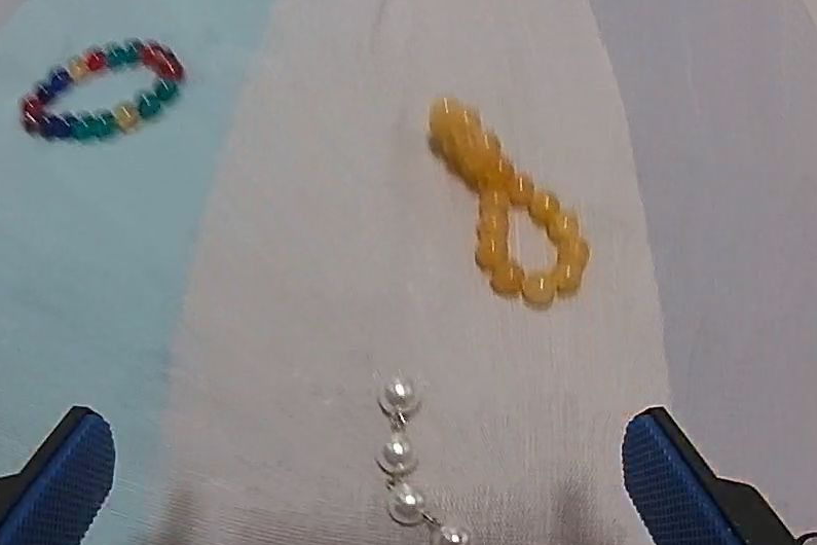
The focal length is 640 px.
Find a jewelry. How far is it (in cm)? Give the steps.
Location: (457, 135)
Endpoints: (477, 114), (552, 303)
Apparent span = √((552 - 477)² + (303 - 114)²) = 203 px
True span ≈ 6.7 cm
Depth = focal length · true span / apparent span = 640 · 6.7 / 203 = 21.1 cm
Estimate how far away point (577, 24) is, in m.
0.267
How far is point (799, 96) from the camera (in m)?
0.247
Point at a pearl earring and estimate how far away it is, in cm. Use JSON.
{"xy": [400, 399], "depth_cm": 17.5}
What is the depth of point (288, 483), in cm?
16.3
